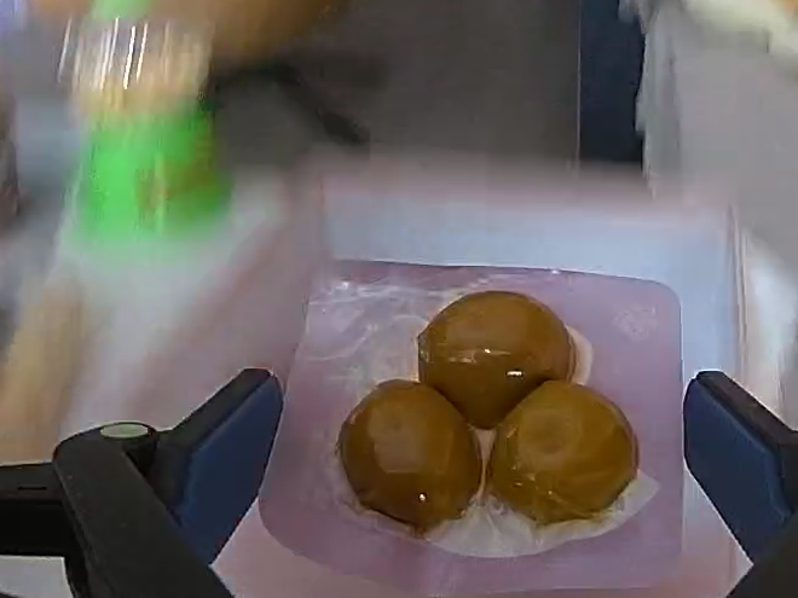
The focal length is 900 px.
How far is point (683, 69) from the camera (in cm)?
101.9
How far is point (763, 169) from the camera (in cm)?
74.2
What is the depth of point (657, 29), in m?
1.266
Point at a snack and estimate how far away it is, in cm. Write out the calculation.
Location: (490, 347)
Edge pixels: (436, 389), (553, 312)
Apparent span = sqrt((553 - 436)**2 + (389 - 312)**2) = 140 px
Physical span ~ 2.3 cm
Distance = focal length * physical span / apparent span = 900 * 2.3 / 140 = 14.8 cm
